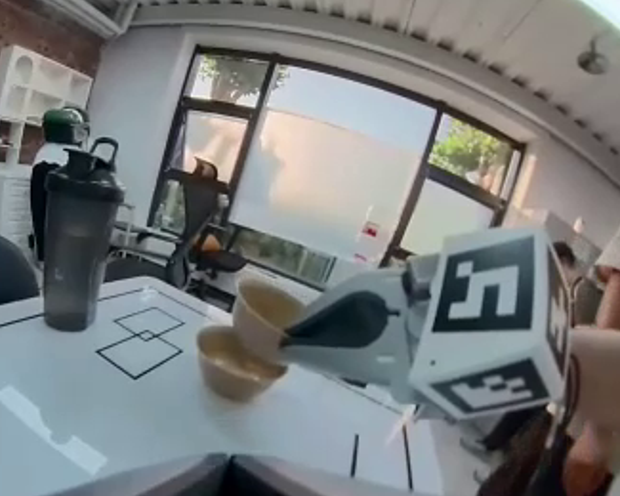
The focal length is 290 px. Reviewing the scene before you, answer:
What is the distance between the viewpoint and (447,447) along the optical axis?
179.6cm

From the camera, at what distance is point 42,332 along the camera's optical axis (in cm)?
23.2

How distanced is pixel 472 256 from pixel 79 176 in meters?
0.34

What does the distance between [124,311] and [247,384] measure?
24.2cm

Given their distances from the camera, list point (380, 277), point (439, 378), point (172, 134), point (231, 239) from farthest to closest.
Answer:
point (172, 134), point (231, 239), point (380, 277), point (439, 378)

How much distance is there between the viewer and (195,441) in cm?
20.7

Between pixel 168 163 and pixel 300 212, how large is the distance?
1.60 m

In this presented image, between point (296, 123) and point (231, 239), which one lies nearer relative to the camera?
point (231, 239)

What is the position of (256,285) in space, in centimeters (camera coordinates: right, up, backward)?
(-5.5, -3.8, -29.7)

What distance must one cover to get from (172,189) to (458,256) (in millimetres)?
3412

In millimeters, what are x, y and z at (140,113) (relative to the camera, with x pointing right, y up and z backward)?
(-1730, 1568, -2742)

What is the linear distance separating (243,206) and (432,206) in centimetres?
191.1

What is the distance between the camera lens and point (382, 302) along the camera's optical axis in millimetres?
217

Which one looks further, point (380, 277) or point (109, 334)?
point (109, 334)

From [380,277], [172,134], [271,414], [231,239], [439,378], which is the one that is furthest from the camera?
[172,134]

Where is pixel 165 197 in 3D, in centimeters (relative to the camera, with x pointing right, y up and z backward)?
(-162.7, 64.6, -308.1)

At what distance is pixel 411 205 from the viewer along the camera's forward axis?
296.3 centimetres

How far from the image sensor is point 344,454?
277 millimetres

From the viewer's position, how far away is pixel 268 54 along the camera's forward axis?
294.4 cm

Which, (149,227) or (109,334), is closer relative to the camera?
(109,334)

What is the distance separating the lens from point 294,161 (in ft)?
9.95

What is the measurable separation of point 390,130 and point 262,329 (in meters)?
3.10

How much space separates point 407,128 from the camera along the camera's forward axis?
294.1cm
